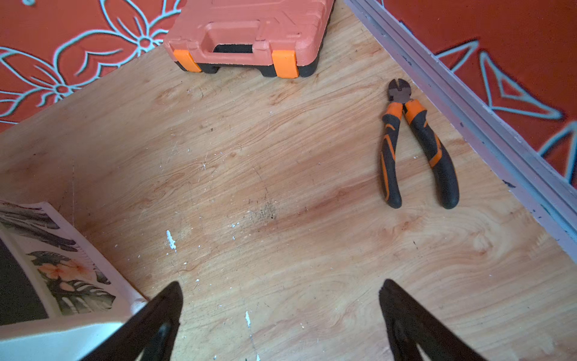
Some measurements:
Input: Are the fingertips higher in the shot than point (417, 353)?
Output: yes
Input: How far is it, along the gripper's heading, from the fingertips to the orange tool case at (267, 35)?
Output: 272 mm
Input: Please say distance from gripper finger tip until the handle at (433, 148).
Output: 216 mm
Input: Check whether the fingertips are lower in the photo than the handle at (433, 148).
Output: yes
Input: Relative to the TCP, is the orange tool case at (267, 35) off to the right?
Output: no
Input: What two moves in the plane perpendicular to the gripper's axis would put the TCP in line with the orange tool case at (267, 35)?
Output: left by 23 mm, up by 125 mm
